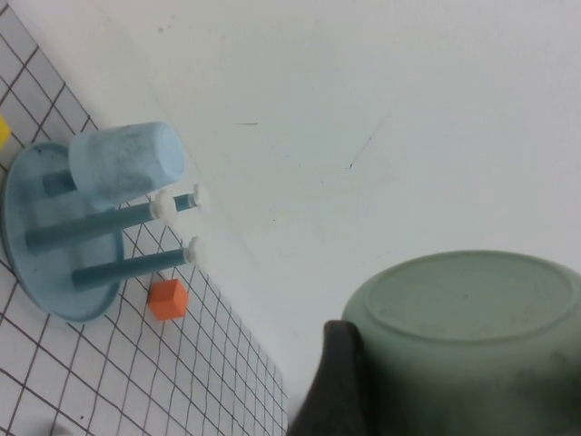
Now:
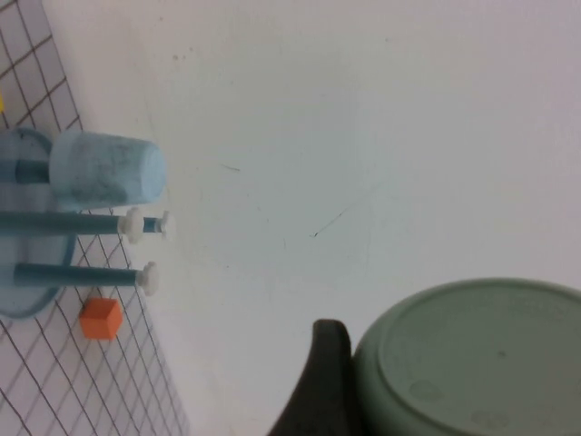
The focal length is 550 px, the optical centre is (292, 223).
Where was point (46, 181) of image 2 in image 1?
[74, 188]
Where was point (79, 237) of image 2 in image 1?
[125, 230]
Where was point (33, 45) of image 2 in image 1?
[23, 62]
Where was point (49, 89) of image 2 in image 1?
[52, 99]
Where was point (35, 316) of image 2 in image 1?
[105, 313]
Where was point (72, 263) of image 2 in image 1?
[125, 257]
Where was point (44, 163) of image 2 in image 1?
[68, 172]
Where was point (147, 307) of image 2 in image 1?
[210, 277]
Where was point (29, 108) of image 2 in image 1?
[39, 123]
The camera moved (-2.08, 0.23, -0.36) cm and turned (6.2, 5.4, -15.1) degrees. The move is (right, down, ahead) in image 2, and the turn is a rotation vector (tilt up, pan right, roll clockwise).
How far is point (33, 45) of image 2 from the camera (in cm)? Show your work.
In image 1: (23, 62)
Lens distortion: small
Corrected for the turn = (23, 62) rotated by (-6.2, -5.4, 15.1) degrees = (12, 47)
Disparity in x = 12 − 33 = -21 px
Pixels from centre = 12 − 292 = -280 px
Depth = (focal length × move right − pixels from centre × move ahead) ÷ disparity = (550 × (-2.08) − (-280) × (-0.36)) ÷ (-21) = (-1144 − 100.8) ÷ (-21) = -1244.8 ÷ (-21) = 59.3 cm
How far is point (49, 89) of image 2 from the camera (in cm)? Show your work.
In image 1: (52, 99)
Lens distortion: small
Corrected for the turn = (52, 99) rotated by (-6.2, -5.4, 15.1) degrees = (29, 90)
Disparity in x = 29 − 49 = -20 px
Pixels from centre = 29 − 292 = -263 px
Depth = (focal length × move right − pixels from centre × move ahead) ÷ disparity = (550 × (-2.08) − (-263) × (-0.36)) ÷ (-20) = (-1144 − 94.68) ÷ (-20) = -1238.68 ÷ (-20) = 61.9 cm
